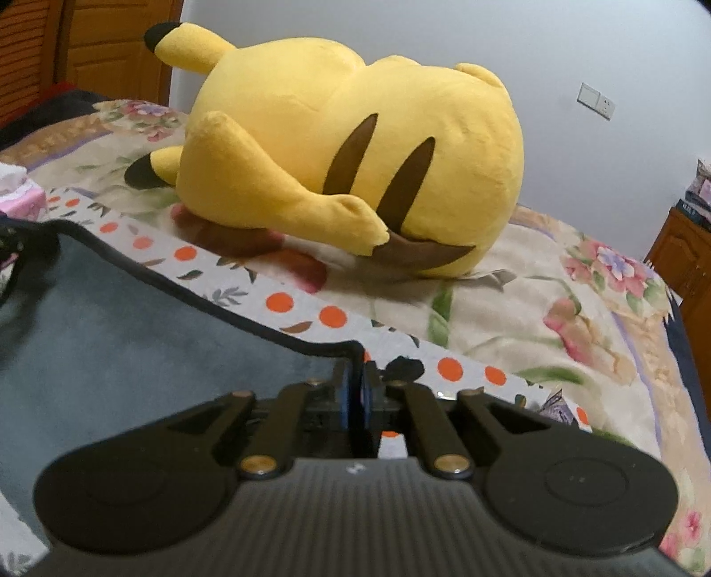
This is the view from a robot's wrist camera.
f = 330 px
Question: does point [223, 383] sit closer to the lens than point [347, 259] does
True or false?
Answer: true

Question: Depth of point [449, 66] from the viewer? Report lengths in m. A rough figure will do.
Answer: 1.02 metres

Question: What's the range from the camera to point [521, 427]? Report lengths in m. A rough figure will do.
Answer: 0.07 metres

